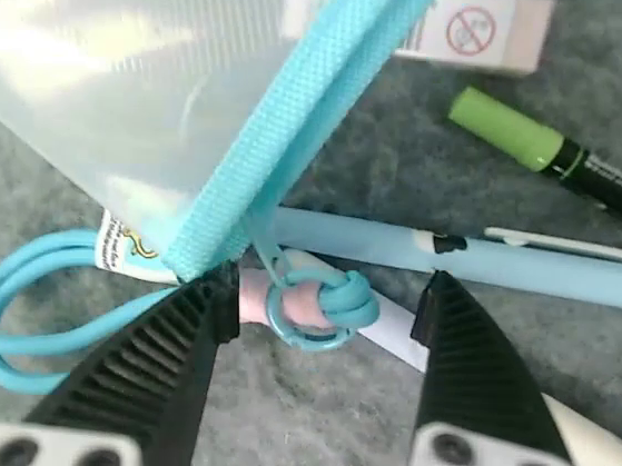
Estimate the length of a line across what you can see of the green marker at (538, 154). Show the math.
Actual span ≈ 1.1 cm
Opposite edges: (530, 170), (552, 128)
Span in pixels = √((552 - 530)² + (170 - 128)²) = 47 px
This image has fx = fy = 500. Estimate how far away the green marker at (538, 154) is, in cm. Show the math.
Depth = focal length · actual span / span in pixels = 500 · 1.1 / 47 = 11.7 cm
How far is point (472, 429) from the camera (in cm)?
7.8
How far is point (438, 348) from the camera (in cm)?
9.7
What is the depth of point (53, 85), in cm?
15.3
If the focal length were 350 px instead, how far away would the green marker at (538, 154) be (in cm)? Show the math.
Depth = focal length · actual span / span in pixels = 350 · 1.1 / 47 = 8.2 cm
